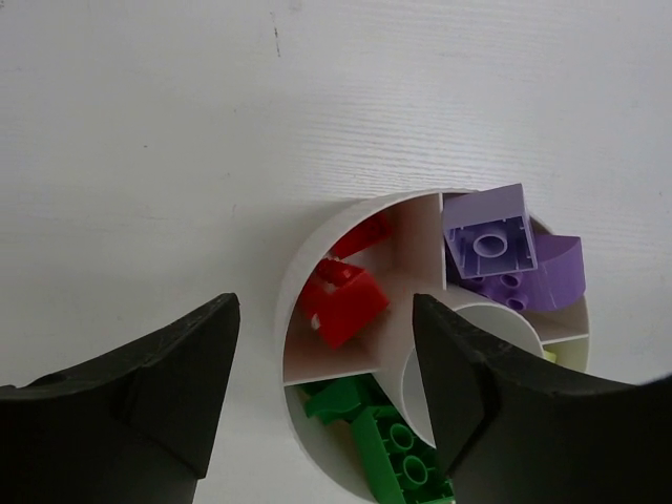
Query: Say how far the point at column 24, row 348 is from the point at column 342, row 131. I need it in mm.
Result: Approximately 223 mm.
Query: Need depth of the point at column 639, row 348 from the camera. I need it in mm.
Result: Approximately 318 mm.
Query: Looking at this photo, would you say the point at column 24, row 348 is nearer to the camera than the point at column 424, row 357?
Result: No.
Query: Estimate the distance between the camera and the point at column 375, row 25. I need it in mm.
Result: Approximately 248 mm.
Query: Next, the distance between the point at column 424, row 357 and the point at column 639, row 348. I need it in mm.
Result: Approximately 282 mm.
Query: the point at column 600, row 114 vs the point at column 105, row 285, which is further away
Result: The point at column 600, row 114.
